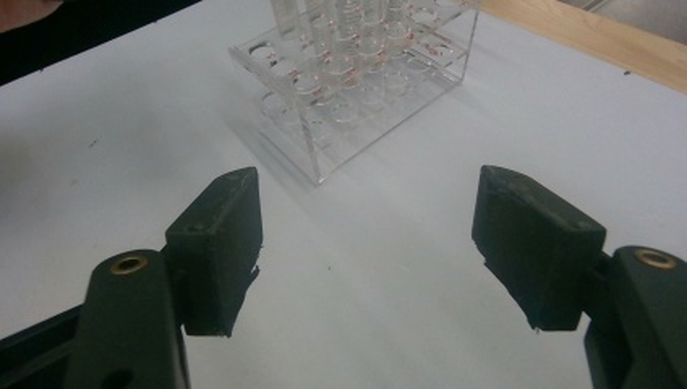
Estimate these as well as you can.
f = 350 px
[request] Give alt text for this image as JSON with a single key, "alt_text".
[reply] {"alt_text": "Open dark gripper jaws above a white table, with a clear rack of transparent tubes in the background."}
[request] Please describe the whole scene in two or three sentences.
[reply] Two dark gripper jaws reach in from the left and right, open over a white surface. Beyond them stands a clear plastic rack holding several transparent tubes. A strip of light wood runs along the top right corner.
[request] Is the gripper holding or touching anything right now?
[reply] No, it's empty.
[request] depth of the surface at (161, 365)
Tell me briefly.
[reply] 49mm, roughly.
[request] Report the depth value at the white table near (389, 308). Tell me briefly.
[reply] 194mm, roughly.
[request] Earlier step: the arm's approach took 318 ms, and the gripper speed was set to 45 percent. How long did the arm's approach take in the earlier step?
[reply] The arm's approach took 318 ms.
